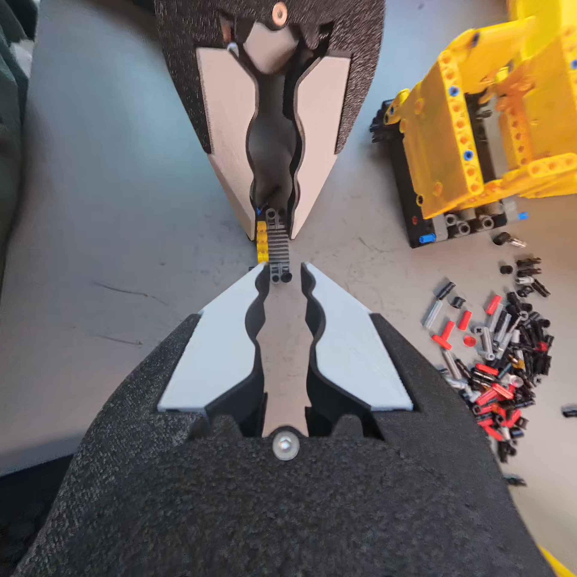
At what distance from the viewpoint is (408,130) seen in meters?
0.150

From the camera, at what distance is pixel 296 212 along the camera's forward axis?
16.1 centimetres

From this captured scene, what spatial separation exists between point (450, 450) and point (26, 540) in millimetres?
272

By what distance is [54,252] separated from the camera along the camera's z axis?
18.2cm

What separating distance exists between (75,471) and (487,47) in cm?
22.9

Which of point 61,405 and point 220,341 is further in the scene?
point 61,405

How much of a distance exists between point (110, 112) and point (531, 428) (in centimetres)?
41.2

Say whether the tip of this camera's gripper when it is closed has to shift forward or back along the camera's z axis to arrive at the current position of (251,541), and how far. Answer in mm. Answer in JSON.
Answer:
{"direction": "back", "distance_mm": 113}

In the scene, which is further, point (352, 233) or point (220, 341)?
point (352, 233)

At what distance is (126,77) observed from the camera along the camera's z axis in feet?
0.597

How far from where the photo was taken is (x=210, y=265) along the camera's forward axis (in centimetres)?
18.7

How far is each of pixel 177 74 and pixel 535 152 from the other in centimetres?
19.9

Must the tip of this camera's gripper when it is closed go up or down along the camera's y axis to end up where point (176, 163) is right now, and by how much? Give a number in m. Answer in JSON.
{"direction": "up", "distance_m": 0.081}

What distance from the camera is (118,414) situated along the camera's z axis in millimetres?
61

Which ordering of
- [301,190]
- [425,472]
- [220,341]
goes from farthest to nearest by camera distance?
[301,190], [220,341], [425,472]

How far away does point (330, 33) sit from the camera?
10.6cm

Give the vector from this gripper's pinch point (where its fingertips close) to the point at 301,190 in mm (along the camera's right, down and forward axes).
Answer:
(8, -47, -2)

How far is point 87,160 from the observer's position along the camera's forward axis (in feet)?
0.597

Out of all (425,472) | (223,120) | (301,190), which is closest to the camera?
(425,472)

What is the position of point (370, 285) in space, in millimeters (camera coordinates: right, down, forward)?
(65, -2, 191)

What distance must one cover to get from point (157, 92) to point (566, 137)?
26.1 centimetres

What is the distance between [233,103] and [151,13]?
0.155m

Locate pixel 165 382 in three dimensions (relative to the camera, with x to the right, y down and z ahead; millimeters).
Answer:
(-35, 27, 68)

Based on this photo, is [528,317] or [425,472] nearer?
[425,472]

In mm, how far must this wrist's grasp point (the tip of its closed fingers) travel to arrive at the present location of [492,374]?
185

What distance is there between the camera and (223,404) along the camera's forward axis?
64mm

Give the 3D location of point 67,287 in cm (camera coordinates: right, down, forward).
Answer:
(-16.7, -0.1, 18.3)
